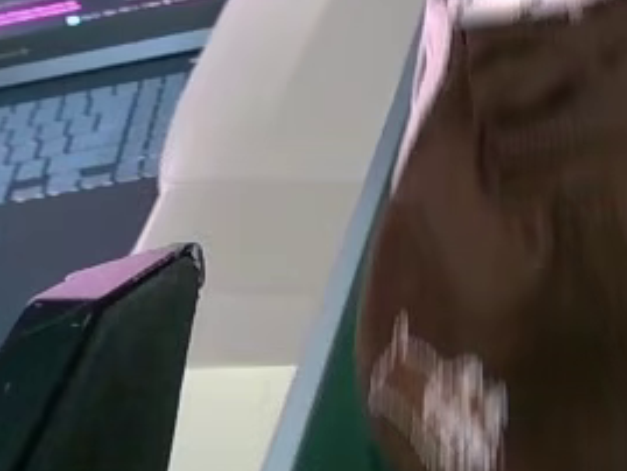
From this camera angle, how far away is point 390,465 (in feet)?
0.467

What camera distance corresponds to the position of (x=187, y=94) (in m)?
0.356

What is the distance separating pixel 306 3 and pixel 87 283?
1.023 ft

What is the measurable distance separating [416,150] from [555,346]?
0.046 meters

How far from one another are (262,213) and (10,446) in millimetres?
234

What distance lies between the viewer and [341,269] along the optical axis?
0.608 ft

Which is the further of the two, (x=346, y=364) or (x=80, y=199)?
(x=80, y=199)

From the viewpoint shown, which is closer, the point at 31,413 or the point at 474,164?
the point at 31,413

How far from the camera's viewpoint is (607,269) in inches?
5.15

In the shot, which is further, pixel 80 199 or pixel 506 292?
pixel 80 199

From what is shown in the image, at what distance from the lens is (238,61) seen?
1.192ft

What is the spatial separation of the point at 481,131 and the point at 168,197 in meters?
0.179

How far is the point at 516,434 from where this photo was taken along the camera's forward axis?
5.12 inches

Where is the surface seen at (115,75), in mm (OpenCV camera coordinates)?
(-105, -86, 515)

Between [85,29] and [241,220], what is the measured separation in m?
0.275

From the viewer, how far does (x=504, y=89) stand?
158 millimetres

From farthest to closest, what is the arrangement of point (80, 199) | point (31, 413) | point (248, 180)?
point (80, 199), point (248, 180), point (31, 413)

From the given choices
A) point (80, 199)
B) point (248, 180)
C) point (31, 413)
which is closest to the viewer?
point (31, 413)

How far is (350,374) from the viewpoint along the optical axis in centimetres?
16.2

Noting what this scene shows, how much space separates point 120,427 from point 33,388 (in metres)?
0.012

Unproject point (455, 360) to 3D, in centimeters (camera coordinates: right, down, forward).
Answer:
(2.1, 1.9, 13.7)

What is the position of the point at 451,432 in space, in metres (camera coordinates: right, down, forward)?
(0.020, 0.029, 0.135)

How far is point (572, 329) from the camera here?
0.129m
